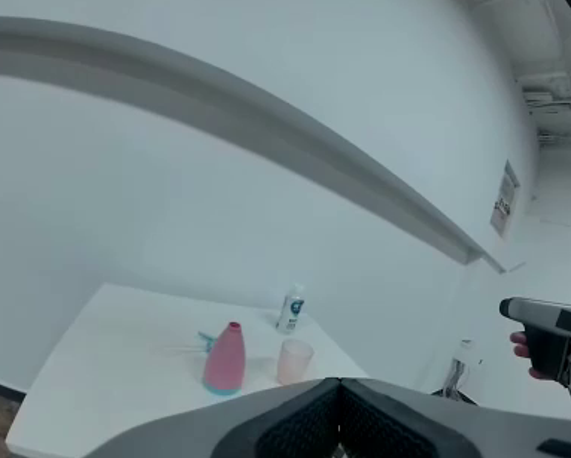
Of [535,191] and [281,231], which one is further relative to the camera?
[535,191]

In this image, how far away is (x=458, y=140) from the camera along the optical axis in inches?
38.79

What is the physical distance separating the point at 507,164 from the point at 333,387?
2137 mm

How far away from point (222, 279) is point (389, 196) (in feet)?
2.86

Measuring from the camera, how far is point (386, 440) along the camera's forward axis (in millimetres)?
53

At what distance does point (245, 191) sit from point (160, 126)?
14.45 inches

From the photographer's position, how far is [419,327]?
52.32 inches

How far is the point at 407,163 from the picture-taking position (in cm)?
88.4

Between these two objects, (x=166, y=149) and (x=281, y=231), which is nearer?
(x=166, y=149)

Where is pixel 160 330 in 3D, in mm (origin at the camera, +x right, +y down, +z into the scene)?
(-342, 250, 544)

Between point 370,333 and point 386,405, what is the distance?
4.275ft

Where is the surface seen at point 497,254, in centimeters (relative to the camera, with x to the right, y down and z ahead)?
(172.3, 14.0, 133.9)

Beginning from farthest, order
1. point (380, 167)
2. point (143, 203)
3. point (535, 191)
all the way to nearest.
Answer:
1. point (535, 191)
2. point (380, 167)
3. point (143, 203)

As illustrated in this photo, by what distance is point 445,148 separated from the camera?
956 mm

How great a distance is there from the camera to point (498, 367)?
3.963ft

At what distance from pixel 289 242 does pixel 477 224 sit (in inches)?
49.49

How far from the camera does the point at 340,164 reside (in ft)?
3.14

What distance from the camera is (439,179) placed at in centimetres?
96.3

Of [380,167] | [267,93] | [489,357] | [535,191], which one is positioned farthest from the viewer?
[535,191]

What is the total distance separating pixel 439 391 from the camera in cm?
155.1

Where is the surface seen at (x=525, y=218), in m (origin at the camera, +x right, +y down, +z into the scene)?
(2.376, -0.234, 1.503)

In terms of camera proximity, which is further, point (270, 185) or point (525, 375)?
point (525, 375)

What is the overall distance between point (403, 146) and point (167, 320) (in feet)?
3.49
